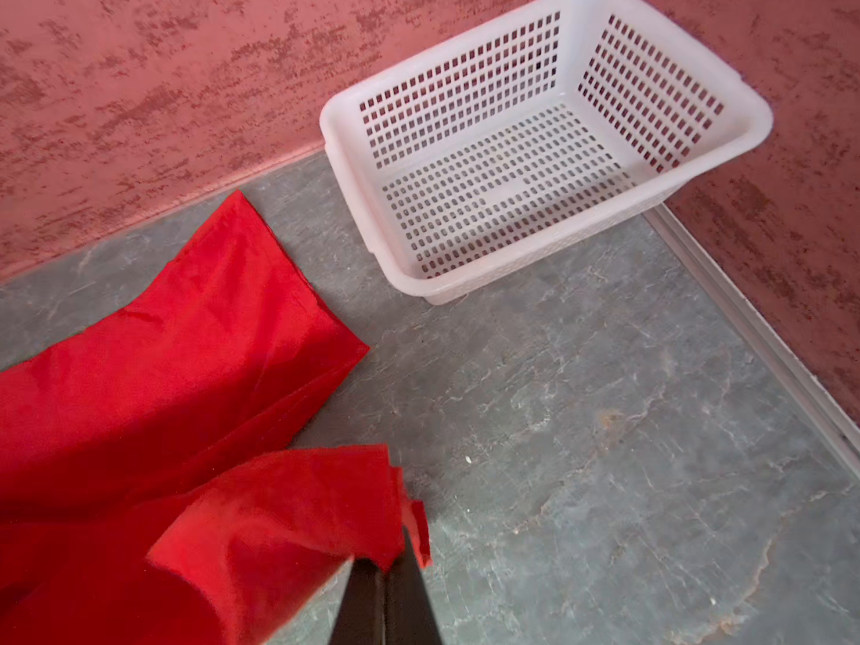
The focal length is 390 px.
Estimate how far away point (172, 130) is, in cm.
51.0
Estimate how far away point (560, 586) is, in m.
0.311
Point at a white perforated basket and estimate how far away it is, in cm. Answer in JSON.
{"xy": [542, 125], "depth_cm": 49.3}
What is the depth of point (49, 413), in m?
0.455
